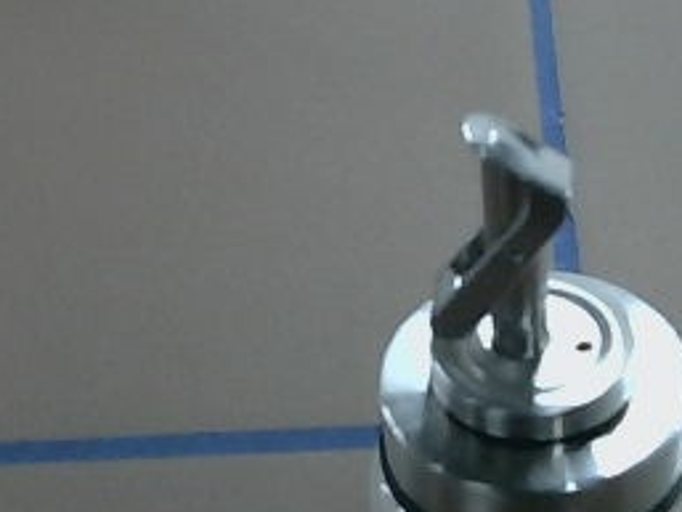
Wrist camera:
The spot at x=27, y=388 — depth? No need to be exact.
Approx. 17 inches
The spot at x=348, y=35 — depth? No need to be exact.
Approx. 23 inches
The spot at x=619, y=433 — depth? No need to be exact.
Approx. 7 inches
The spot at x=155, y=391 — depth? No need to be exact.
Approx. 17 inches
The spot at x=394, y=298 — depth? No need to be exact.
Approx. 18 inches
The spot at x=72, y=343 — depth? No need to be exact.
Approx. 18 inches
